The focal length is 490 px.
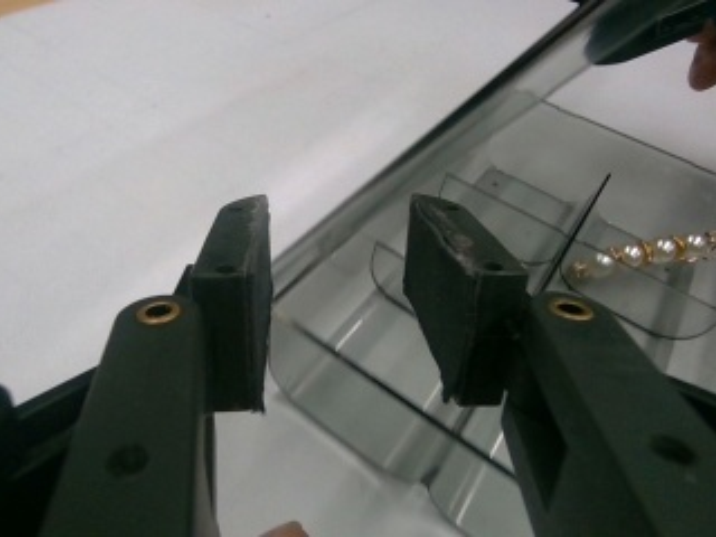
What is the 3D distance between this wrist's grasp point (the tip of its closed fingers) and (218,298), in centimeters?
3.6

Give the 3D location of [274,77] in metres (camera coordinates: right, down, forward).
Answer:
(-0.054, -0.124, 0.310)

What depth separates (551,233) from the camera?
244 mm

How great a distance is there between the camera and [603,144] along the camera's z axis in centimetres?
31.1

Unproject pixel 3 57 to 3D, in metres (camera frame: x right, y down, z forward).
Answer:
(-0.217, -0.130, 0.277)

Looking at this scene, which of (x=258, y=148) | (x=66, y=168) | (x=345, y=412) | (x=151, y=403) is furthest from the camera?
(x=258, y=148)

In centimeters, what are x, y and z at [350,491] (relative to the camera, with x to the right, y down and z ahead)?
(-0.3, 6.9, 14.9)

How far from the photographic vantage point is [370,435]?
0.162 meters

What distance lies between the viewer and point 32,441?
61 mm

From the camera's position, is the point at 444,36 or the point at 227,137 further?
the point at 444,36

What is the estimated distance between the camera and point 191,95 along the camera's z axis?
280 mm

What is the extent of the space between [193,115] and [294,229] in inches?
4.14

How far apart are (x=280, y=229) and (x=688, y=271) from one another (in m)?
0.191

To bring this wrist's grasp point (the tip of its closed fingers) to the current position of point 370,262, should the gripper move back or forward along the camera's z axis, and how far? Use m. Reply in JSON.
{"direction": "forward", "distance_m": 0.107}

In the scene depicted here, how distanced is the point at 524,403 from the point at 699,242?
19.2 cm

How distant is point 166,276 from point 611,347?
0.165 meters

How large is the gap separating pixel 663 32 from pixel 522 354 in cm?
18.1

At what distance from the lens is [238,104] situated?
0.926 ft

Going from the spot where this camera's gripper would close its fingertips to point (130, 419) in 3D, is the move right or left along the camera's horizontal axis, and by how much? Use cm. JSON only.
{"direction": "left", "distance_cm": 2.1}

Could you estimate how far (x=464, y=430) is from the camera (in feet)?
0.554

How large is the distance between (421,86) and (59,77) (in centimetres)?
22.7

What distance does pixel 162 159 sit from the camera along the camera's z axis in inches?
9.36

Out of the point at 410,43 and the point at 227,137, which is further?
the point at 410,43

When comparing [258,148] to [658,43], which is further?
[258,148]

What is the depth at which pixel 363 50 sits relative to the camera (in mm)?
353

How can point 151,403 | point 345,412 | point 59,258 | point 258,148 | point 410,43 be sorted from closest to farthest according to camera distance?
point 151,403, point 345,412, point 59,258, point 258,148, point 410,43

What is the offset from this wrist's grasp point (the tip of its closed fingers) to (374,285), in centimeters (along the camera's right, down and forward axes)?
(1.2, 1.2, 9.8)
